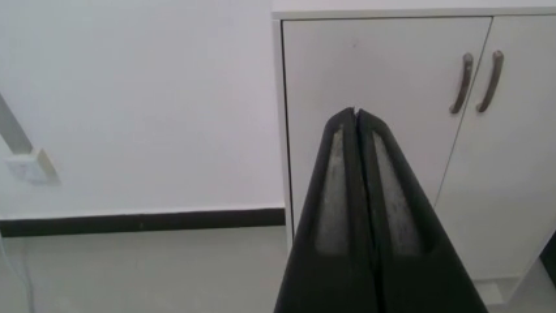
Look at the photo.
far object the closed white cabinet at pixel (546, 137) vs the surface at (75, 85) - The surface at (75, 85)
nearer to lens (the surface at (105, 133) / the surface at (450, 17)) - The surface at (450, 17)
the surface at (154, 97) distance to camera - 925 mm
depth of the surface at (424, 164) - 662 mm
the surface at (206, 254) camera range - 1196 mm
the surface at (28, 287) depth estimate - 1181 mm
